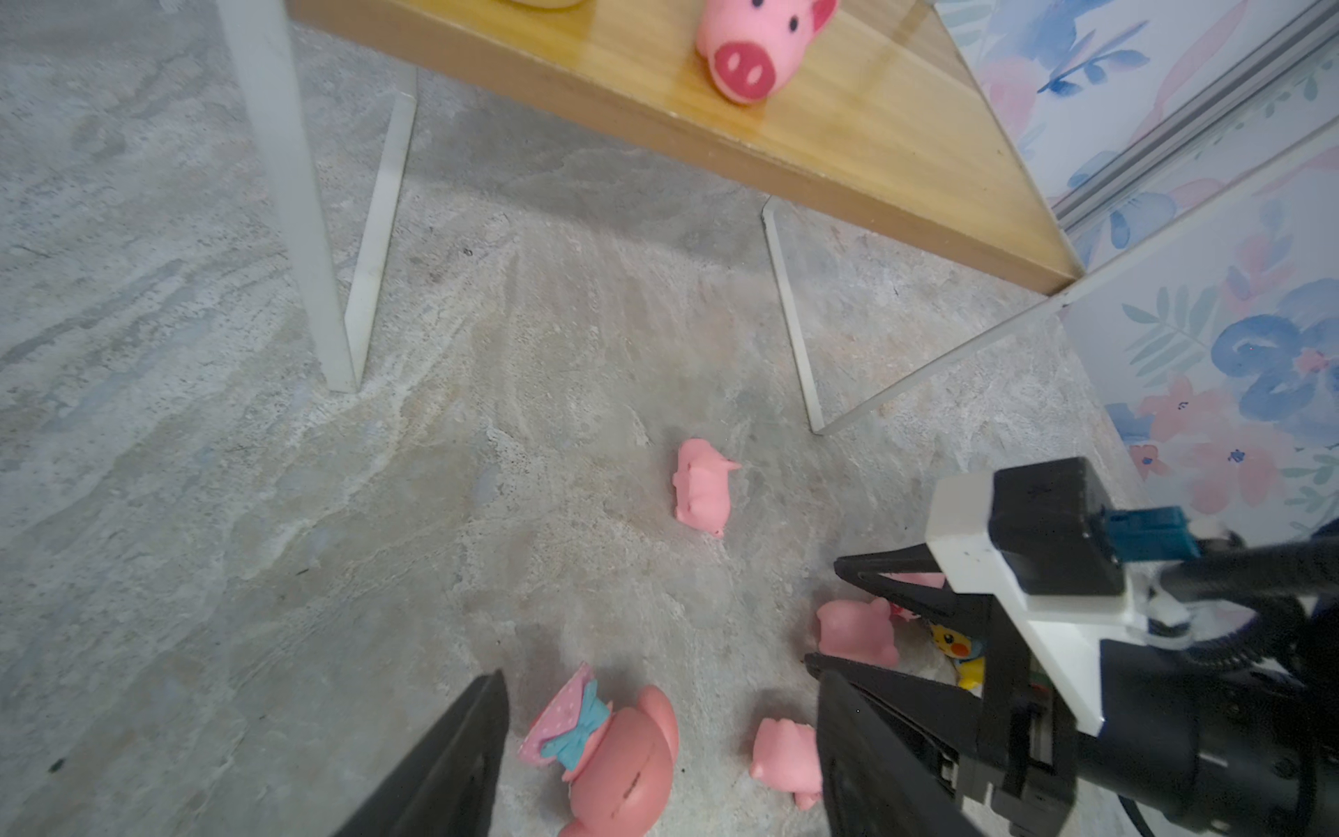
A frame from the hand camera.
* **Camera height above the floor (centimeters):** 22.7
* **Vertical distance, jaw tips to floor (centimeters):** 12.9
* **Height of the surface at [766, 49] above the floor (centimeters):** 17.6
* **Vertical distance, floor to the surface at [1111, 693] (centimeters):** 11.6
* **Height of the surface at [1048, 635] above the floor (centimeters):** 12.6
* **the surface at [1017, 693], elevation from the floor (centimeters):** 9.8
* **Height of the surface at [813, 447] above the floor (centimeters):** 0.0
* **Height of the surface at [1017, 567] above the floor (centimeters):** 13.6
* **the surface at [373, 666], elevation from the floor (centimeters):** 0.0
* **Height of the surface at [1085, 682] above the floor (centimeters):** 12.0
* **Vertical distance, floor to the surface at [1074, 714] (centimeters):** 11.2
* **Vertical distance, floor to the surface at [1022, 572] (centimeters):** 13.5
